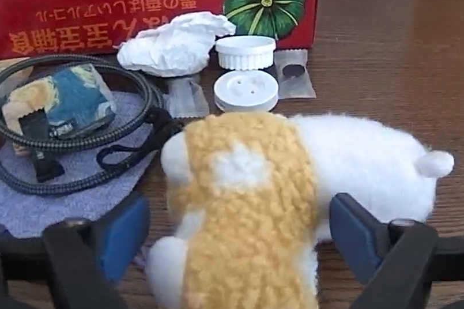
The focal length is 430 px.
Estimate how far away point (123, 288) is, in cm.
16.9
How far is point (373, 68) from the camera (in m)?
0.302
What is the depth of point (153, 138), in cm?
22.8
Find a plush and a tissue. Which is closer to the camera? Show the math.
Plush: at (253, 182), depth: about 12.7 cm
Tissue: at (176, 49), depth: about 26.7 cm
Depths: 12.7 < 26.7
Answer: plush
